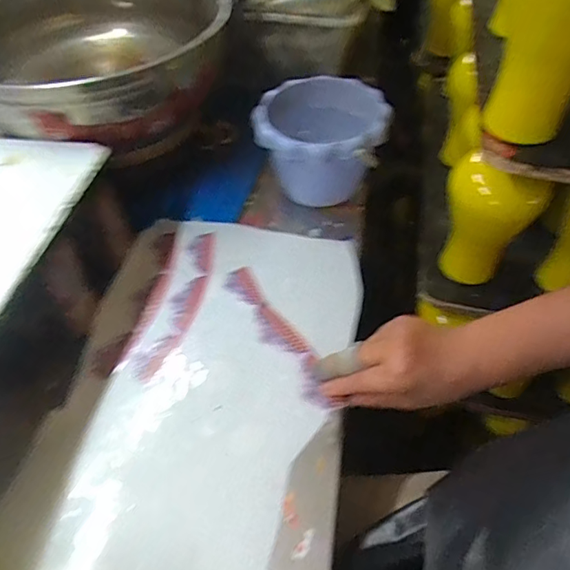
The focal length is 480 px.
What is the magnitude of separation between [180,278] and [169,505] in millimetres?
253

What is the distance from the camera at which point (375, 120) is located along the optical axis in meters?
0.558

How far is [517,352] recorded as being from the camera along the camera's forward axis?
409 mm

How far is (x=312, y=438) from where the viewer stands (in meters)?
0.437

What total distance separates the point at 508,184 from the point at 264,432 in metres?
0.348

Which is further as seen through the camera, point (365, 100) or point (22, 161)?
point (365, 100)

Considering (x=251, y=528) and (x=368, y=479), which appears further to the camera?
(x=368, y=479)

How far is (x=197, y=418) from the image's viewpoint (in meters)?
0.446

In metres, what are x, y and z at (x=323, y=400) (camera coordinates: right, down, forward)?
(0.036, 0.110, 0.457)

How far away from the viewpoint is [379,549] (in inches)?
15.75

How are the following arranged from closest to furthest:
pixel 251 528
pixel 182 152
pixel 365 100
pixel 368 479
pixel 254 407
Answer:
1. pixel 251 528
2. pixel 254 407
3. pixel 368 479
4. pixel 365 100
5. pixel 182 152

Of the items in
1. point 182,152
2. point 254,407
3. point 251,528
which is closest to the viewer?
point 251,528

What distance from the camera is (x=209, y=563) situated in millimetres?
375

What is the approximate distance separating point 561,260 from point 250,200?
0.389 metres

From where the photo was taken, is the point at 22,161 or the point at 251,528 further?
the point at 22,161

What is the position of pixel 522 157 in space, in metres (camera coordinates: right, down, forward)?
(0.214, -0.115, 0.433)

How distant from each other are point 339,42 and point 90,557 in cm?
72.4

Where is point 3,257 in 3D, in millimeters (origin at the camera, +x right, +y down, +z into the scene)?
(-240, -23, 408)

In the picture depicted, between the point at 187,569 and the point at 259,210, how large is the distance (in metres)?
0.419

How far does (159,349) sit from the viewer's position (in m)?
0.502

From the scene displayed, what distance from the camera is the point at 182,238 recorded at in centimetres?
60.4

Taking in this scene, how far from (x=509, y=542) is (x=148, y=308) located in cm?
41.5

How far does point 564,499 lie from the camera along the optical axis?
9.38 inches
